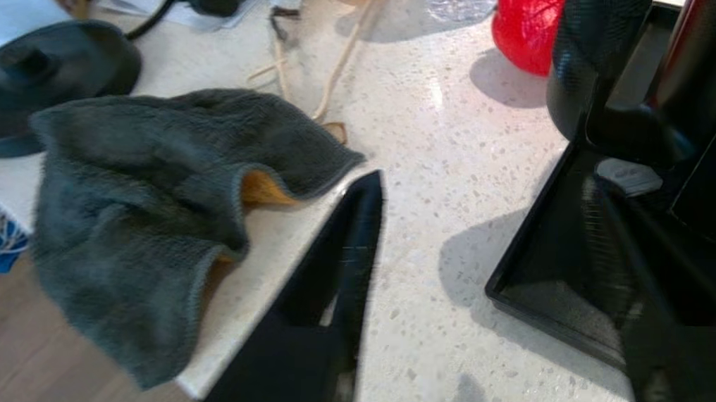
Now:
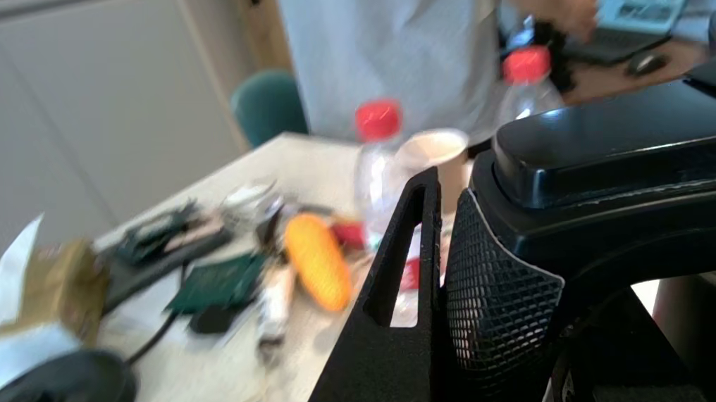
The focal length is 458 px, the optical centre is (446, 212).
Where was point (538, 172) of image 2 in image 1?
moved
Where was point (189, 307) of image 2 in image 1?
out of view
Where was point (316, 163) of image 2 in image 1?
out of view
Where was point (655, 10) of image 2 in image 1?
out of view
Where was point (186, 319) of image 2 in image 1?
[186, 1]
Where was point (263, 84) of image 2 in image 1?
out of view
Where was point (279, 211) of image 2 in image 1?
out of view
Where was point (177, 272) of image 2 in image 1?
out of view
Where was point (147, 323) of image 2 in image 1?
[142, 7]
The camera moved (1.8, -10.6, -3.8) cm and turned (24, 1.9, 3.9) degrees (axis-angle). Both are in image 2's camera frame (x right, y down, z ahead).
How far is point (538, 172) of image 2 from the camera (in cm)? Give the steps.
In image 1: it moved, so can't triangulate
Estimated depth ≈ 6.9 cm
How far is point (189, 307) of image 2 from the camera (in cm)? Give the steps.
In image 1: out of view, so can't triangulate
Estimated depth ≈ 47.1 cm
